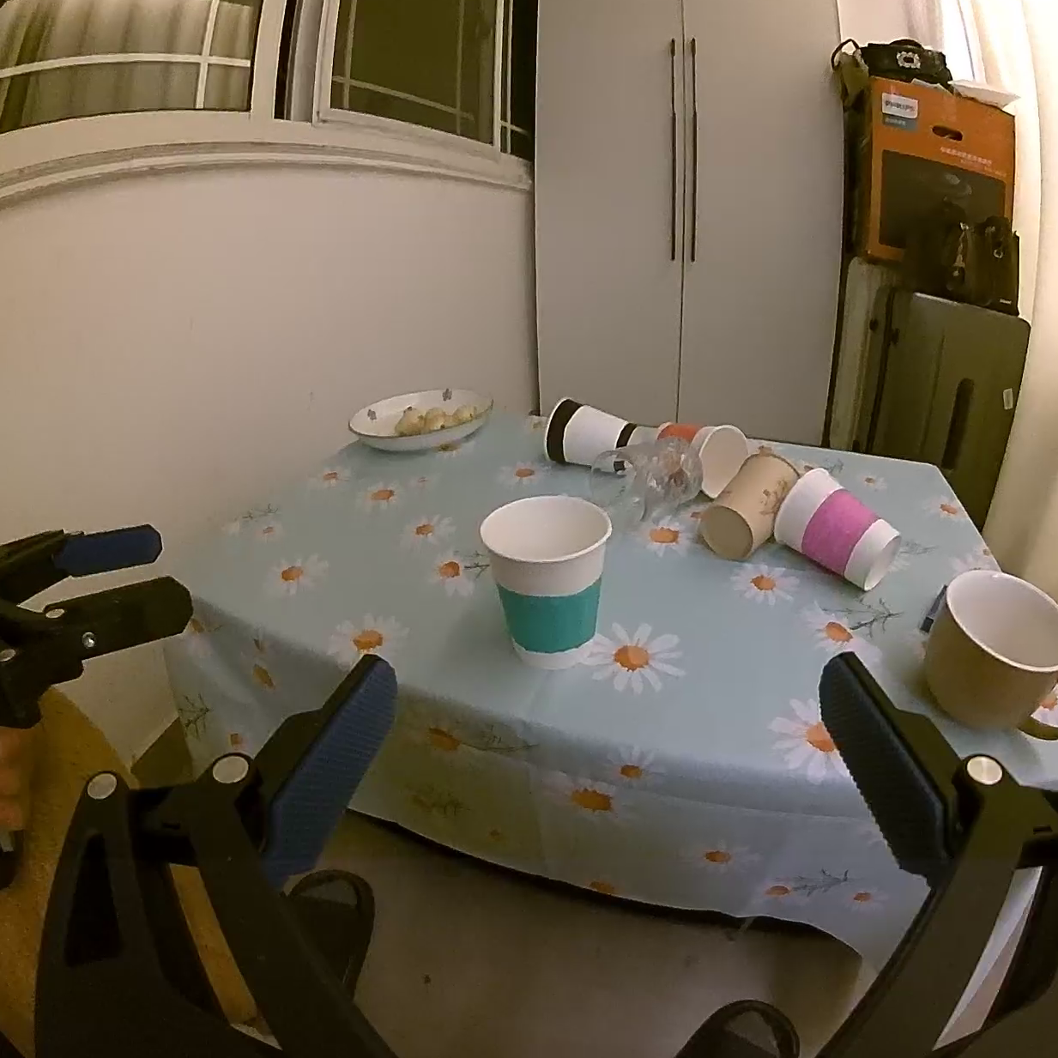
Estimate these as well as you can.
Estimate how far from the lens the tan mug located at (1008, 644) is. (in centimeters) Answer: About 27.3cm.
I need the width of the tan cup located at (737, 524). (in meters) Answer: About 0.050m.
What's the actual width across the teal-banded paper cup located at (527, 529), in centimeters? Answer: About 6.2cm.
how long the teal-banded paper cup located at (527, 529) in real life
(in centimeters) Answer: About 10.3cm.
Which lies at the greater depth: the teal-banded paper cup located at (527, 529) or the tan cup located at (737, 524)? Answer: The tan cup.
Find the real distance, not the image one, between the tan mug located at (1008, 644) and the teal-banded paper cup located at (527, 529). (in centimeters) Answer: About 33.6cm.
